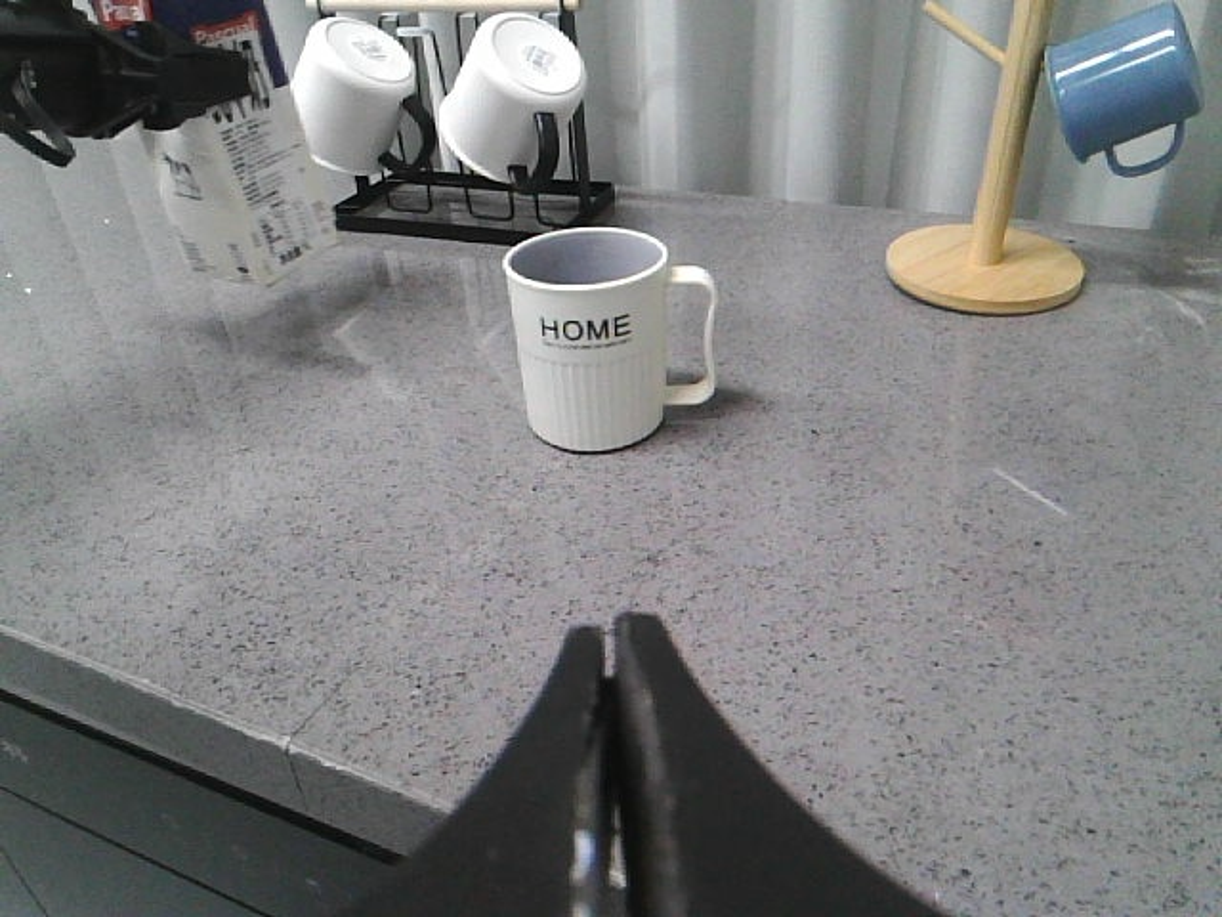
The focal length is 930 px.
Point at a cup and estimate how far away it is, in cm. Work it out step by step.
Position in the image: (583, 358)
Edge pixels: (601, 227), (636, 440)
Size in the image = √((636 − 601)² + (440 − 227)²) = 216 px
Real size ≈ 10.9 cm
Distance = focal length × real size / size in the image = 930 × 10.9 / 216 = 46.9 cm
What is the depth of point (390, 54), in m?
0.715
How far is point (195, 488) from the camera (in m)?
0.483
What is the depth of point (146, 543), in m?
0.445
